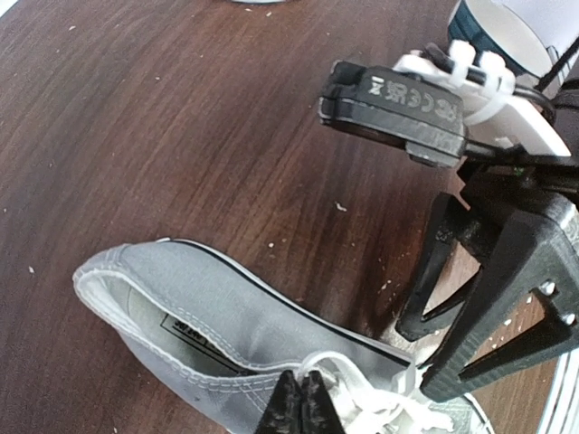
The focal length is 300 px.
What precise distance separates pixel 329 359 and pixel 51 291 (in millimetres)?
169

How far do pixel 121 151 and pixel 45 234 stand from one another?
76mm

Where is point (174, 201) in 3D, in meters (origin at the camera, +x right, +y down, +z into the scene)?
(-0.073, -0.015, 0.172)

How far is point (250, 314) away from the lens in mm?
130

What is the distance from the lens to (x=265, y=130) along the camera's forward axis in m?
0.193

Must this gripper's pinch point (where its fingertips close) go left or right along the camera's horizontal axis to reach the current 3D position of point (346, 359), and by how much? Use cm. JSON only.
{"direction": "right", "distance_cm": 1.7}

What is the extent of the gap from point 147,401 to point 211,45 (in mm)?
252

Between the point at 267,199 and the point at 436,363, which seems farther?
the point at 267,199

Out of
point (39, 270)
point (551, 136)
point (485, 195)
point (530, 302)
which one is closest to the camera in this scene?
point (551, 136)

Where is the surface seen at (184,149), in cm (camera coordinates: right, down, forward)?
(-7.2, -4.9, 18.1)

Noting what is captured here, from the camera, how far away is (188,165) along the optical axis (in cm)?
17.9

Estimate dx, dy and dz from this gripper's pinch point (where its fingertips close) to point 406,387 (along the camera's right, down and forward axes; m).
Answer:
(0.049, 0.021, 0.027)

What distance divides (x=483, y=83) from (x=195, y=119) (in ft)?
0.554

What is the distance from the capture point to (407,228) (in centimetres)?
19.2

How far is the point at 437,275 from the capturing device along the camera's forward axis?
0.145 meters

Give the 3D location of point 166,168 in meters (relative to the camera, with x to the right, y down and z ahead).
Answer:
(-0.082, -0.036, 0.176)

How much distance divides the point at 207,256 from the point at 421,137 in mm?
104

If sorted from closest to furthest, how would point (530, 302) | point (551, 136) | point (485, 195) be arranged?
point (551, 136) < point (485, 195) < point (530, 302)

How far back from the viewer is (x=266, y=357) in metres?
0.123

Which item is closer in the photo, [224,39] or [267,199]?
[267,199]

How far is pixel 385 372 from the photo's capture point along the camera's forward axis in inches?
5.26

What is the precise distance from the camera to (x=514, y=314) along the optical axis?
0.192 meters

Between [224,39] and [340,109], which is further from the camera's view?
[224,39]

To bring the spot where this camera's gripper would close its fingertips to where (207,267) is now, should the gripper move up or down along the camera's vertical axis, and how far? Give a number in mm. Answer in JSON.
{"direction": "up", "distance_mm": 35}

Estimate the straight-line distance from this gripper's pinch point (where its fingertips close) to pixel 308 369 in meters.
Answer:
0.008

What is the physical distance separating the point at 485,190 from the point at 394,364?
9.5 centimetres

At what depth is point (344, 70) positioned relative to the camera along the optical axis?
0.090 m
